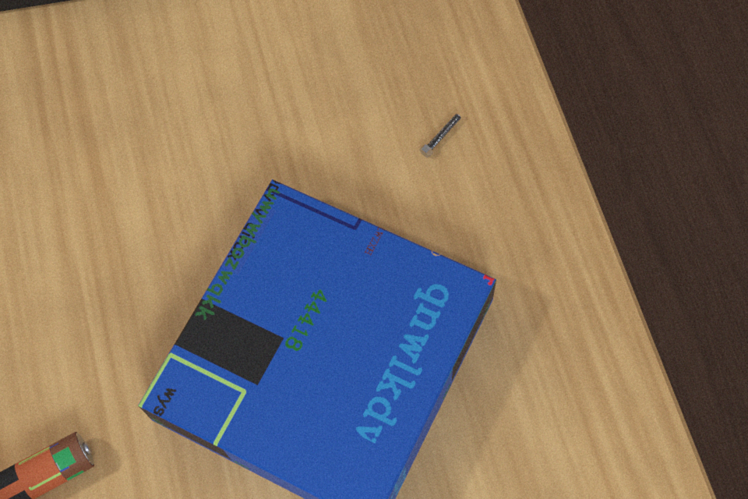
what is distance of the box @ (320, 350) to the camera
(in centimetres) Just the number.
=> 38.6
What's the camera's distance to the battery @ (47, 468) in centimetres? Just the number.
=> 38.4
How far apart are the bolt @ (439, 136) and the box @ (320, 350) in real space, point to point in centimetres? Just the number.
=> 10.7
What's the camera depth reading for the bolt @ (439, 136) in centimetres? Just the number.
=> 43.9
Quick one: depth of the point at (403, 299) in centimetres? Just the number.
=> 39.2
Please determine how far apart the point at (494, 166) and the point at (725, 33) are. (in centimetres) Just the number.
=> 89.7
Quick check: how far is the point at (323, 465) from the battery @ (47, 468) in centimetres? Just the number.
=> 9.9
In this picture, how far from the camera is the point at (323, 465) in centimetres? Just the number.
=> 37.0
